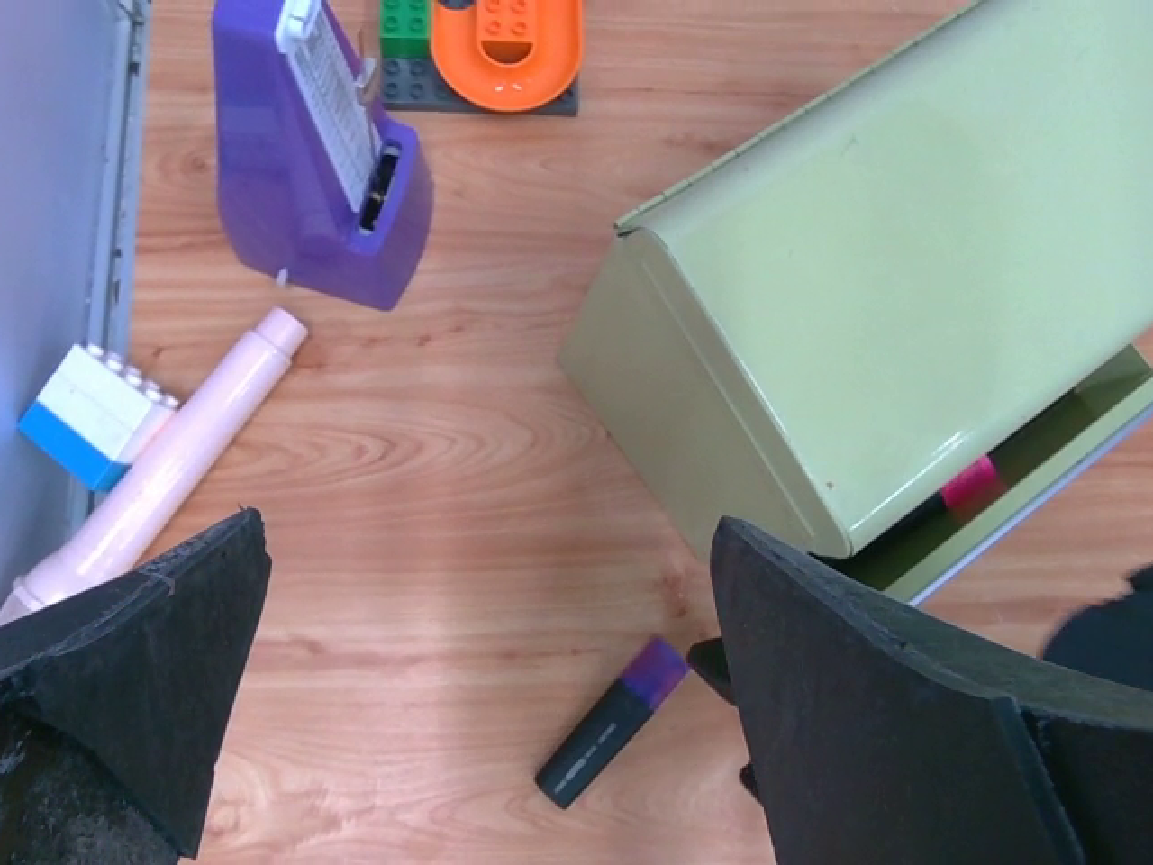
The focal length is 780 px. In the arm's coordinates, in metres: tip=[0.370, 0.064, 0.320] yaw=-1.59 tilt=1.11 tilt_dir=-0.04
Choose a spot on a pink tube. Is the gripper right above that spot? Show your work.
Pink tube: at (101, 550)
Spot straight below the gripper: (469, 588)
Gap right in the image ≈ -0.196 m
Gap up in the image ≈ 0.016 m
Image right, in the arm's axes = (cos(yaw), sin(yaw)) = (cos(-1.59), sin(-1.59)) = (-0.019, -1.000)
Image up, in the arm's axes = (-sin(yaw), cos(yaw)) = (1.000, -0.019)
Move = gap right × image right + gap up × image up = -0.196 × (-0.019, -1.000) + 0.016 × (1.000, -0.019) = (0.020, 0.196) m
New position = tip + move = (0.370, 0.064) + (0.020, 0.196) = (0.390, 0.260) m
Length of the move = √(0.020² + 0.196²) = 0.197 m
Lined up (within 0.02 m)? 0.197 ≥ 0.02, so no
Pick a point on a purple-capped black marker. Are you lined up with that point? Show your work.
Purple-capped black marker: at (653, 674)
Spot straight below the gripper: (469, 588)
Gap right in the image ≈ 0.102 m
Gap up in the image ≈ -0.047 m
Image right, in the arm's axes = (cos(yaw), sin(yaw)) = (cos(-1.59), sin(-1.59)) = (-0.019, -1.000)
Image up, in the arm's axes = (-sin(yaw), cos(yaw)) = (1.000, -0.019)
Move = gap right × image right + gap up × image up = 0.102 × (-0.019, -1.000) + (-0.047) × (1.000, -0.019) = (-0.049, -0.101) m
New position = tip + move = (0.370, 0.064) + (-0.049, -0.101) = (0.321, -0.037) m
Length of the move = √((-0.049)² + (-0.101)²) = 0.112 m
Lined up (within 0.02 m)? 0.112 ≥ 0.02, so no
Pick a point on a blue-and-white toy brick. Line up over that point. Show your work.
Blue-and-white toy brick: at (101, 406)
Spot straight below the gripper: (469, 588)
Gap right in the image ≈ -0.203 m
Gap up in the image ≈ 0.093 m
Image right, in the arm's axes = (cos(yaw), sin(yaw)) = (cos(-1.59), sin(-1.59)) = (-0.019, -1.000)
Image up, in the arm's axes = (-sin(yaw), cos(yaw)) = (1.000, -0.019)
Move = gap right × image right + gap up × image up = -0.203 × (-0.019, -1.000) + 0.093 × (1.000, -0.019) = (0.097, 0.201) m
New position = tip + move = (0.370, 0.064) + (0.097, 0.201) = (0.467, 0.265) m
Length of the move = √(0.097² + 0.201²) = 0.223 m
Lined up to begin with (within 0.02 m)? 0.223 ≥ 0.02, so no
